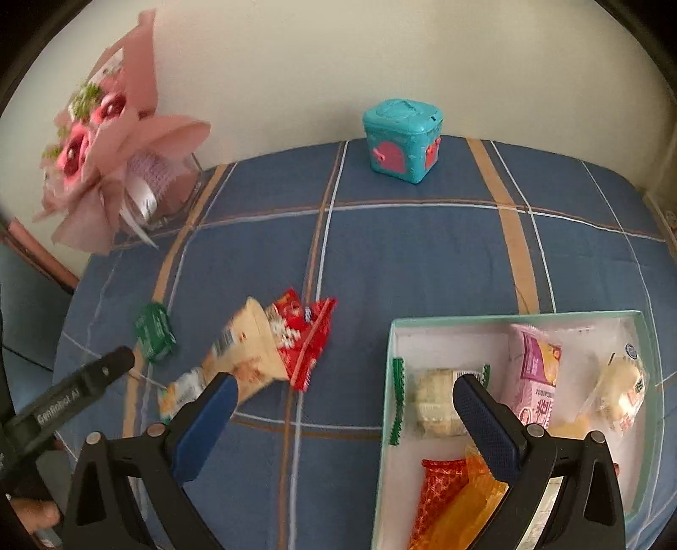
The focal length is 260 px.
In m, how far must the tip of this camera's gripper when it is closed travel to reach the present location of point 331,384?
0.08

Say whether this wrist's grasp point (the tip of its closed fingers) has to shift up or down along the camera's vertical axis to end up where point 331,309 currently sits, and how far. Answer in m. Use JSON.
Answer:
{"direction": "up", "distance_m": 0.028}

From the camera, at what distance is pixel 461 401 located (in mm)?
92

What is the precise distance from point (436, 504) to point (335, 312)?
0.18 meters

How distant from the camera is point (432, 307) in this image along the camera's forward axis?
213 millimetres

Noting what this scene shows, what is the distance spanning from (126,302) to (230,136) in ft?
1.05

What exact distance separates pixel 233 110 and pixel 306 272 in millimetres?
313

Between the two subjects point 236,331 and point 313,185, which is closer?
point 236,331

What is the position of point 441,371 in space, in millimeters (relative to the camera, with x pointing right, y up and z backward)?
(70, -53, -171)

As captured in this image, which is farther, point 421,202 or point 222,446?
point 421,202

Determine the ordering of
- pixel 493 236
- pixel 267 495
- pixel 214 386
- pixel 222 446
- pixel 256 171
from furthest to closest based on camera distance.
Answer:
pixel 256 171 > pixel 493 236 > pixel 222 446 > pixel 267 495 > pixel 214 386

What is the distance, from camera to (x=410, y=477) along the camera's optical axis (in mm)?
155

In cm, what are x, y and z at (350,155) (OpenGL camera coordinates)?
(1.0, 20.5, -33.4)

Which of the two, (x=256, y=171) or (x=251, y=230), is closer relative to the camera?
(x=251, y=230)

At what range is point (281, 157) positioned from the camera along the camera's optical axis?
1.200 ft

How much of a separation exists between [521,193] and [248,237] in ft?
1.13

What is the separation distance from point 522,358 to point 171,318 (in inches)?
13.88

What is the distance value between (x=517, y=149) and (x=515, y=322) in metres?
0.32

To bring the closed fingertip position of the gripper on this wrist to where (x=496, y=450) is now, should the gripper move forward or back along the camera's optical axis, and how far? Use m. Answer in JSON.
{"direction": "back", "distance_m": 0.067}

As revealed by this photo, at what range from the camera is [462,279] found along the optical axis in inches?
8.60

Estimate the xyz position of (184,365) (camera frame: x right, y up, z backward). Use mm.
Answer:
(-169, -72, -234)

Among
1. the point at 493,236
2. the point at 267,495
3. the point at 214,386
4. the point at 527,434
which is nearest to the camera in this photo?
the point at 527,434

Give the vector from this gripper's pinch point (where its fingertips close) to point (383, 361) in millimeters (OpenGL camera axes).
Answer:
(31, -15, -74)

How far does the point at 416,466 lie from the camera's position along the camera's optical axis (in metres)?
0.16

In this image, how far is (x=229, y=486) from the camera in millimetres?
173

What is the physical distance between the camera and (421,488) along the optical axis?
147 mm

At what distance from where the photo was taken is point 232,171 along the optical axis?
1.245 feet
